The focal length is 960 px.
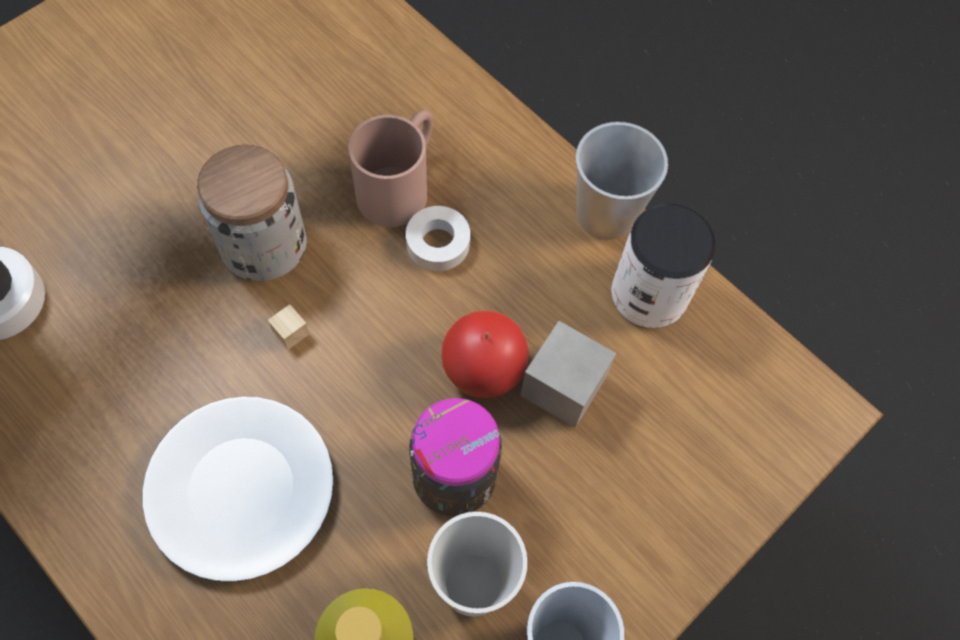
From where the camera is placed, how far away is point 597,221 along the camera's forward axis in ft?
3.010

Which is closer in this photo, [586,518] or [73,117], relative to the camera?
[586,518]

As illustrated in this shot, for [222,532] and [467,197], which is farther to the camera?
[467,197]

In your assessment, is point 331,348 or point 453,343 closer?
point 453,343

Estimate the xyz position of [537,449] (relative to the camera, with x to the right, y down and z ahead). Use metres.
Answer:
(0.051, 0.115, 0.859)

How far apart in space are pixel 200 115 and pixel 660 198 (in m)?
0.929

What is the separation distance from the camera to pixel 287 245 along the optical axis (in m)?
0.881

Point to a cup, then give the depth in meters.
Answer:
(477, 563), 0.810 meters

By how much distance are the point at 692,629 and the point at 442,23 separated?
1.178m

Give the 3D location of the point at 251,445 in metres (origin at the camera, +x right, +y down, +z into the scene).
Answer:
(-0.201, 0.110, 0.847)

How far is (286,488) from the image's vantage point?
83.2 cm

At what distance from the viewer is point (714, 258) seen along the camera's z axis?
1.652 meters

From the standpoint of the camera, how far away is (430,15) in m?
1.857

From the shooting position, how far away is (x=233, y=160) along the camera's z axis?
2.752 ft

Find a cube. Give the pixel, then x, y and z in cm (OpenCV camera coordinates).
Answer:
(288,327), at (-17.4, 0.7, 87.3)

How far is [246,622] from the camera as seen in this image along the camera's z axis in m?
0.788

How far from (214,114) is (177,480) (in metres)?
0.391

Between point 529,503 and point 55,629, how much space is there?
2.869 feet

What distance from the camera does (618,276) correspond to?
0.887 m
